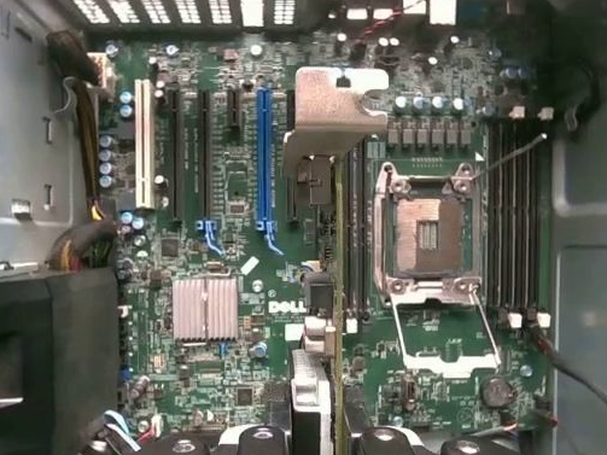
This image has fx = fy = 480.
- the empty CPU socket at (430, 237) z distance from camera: 13.4 inches.
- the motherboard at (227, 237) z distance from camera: 13.0 inches.
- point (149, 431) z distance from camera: 12.7 inches.
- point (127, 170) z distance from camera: 12.9 inches.
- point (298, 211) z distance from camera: 13.1 inches.
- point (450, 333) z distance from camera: 13.5 inches.
